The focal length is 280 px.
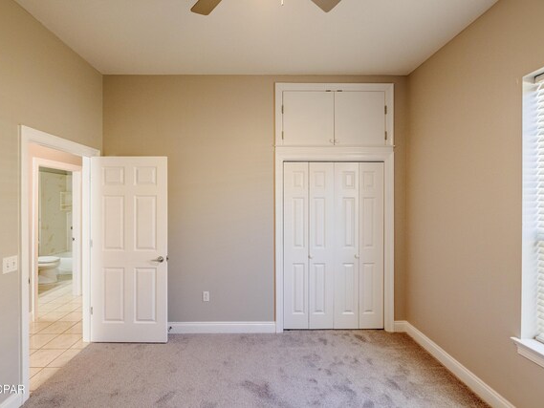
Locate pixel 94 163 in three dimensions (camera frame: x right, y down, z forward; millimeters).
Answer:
(-1886, -425, 2867)

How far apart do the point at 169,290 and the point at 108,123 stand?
2.02 metres

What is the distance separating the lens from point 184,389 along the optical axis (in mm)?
2169

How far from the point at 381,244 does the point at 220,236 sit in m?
1.86

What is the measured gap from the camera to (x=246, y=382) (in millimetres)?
2263

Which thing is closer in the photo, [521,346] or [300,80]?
[521,346]

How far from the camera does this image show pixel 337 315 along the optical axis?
3.22m

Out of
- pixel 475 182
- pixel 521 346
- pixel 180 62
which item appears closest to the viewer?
pixel 521 346

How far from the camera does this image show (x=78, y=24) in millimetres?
2188

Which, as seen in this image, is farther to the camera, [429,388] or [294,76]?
[294,76]

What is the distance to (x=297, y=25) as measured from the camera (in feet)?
7.44

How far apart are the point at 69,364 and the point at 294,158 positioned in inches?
117

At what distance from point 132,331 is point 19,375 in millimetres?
1008

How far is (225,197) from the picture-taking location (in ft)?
10.3

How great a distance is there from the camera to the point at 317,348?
2.82 metres

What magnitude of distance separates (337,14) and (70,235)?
6527 millimetres

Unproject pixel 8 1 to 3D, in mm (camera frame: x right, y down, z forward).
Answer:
(-1822, -1398, 1847)

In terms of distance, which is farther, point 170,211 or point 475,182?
point 170,211

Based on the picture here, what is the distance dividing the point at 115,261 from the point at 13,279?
101 centimetres

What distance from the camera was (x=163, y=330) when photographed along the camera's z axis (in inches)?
113

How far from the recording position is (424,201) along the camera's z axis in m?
2.92

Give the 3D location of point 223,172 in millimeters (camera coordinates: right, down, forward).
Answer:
(-558, -357, 3125)

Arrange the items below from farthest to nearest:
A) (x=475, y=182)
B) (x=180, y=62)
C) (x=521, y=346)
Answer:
(x=180, y=62)
(x=475, y=182)
(x=521, y=346)
